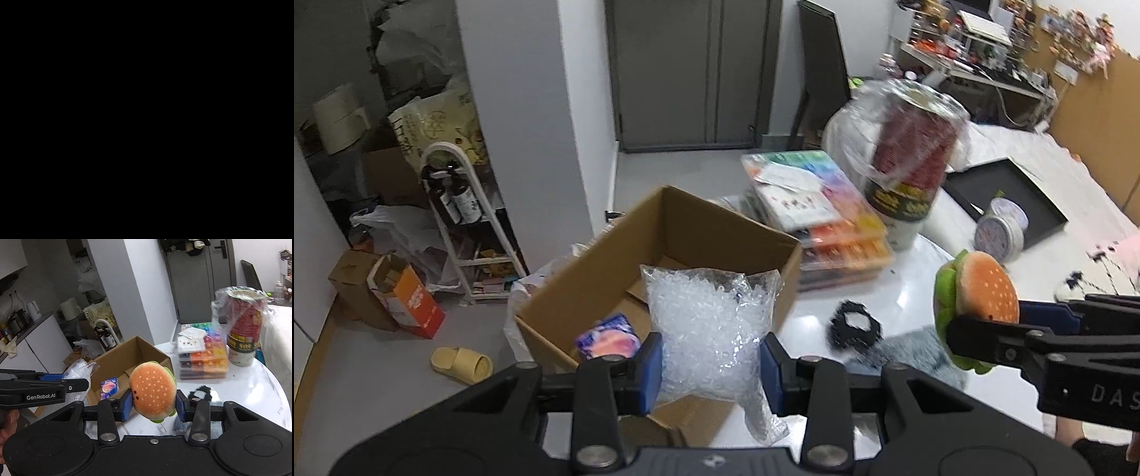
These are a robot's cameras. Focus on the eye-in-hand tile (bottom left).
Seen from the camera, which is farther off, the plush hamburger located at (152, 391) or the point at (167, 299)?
The point at (167, 299)
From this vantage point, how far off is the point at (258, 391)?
Around 31.1 centimetres
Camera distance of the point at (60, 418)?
Around 7.6 centimetres
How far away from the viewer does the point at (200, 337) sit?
Around 42.5 centimetres
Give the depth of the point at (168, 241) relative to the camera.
Around 120.8 centimetres
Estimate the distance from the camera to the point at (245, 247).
Around 109.4 centimetres
